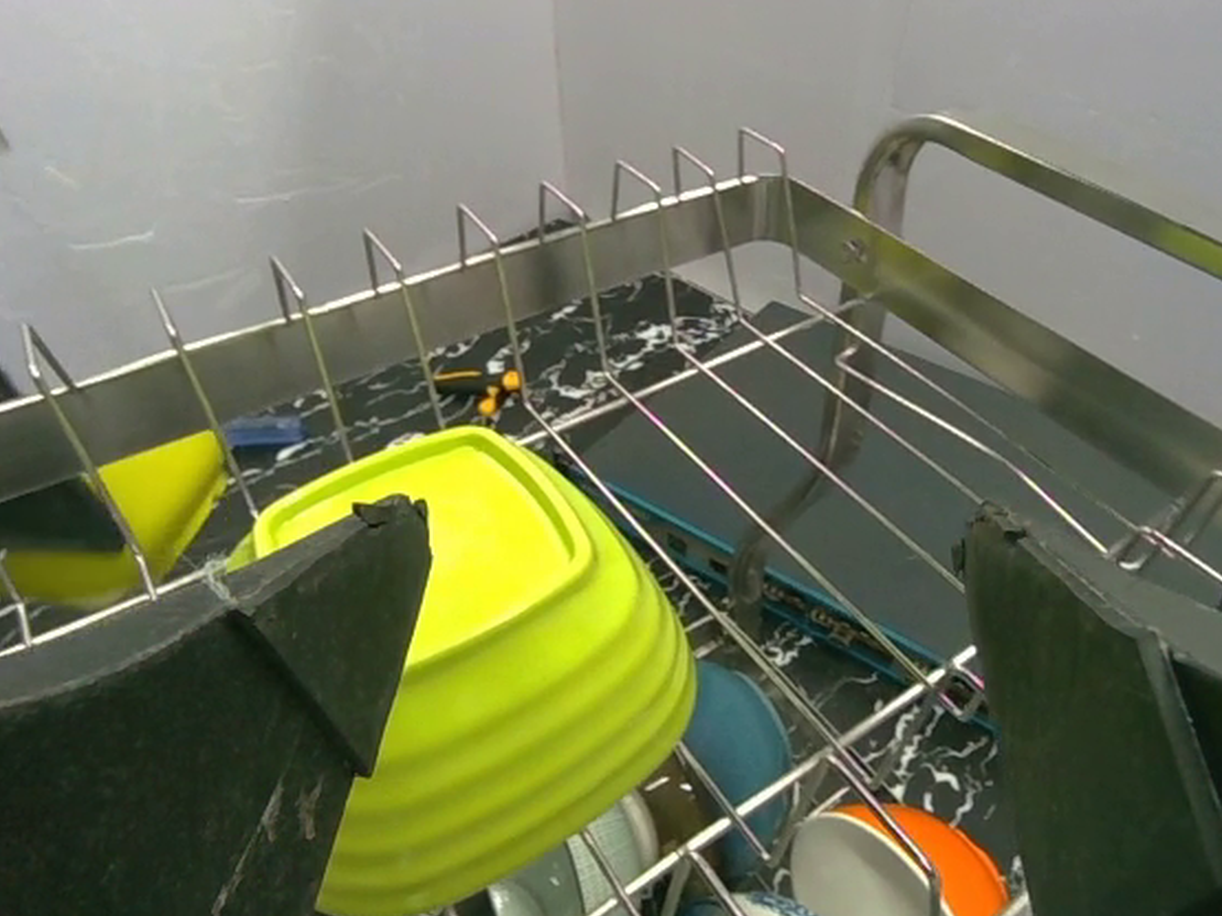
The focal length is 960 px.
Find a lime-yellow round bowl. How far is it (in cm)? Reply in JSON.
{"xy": [540, 714], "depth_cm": 18.5}
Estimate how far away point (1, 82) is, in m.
0.65
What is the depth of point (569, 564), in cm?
19.5
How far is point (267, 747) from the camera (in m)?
0.10
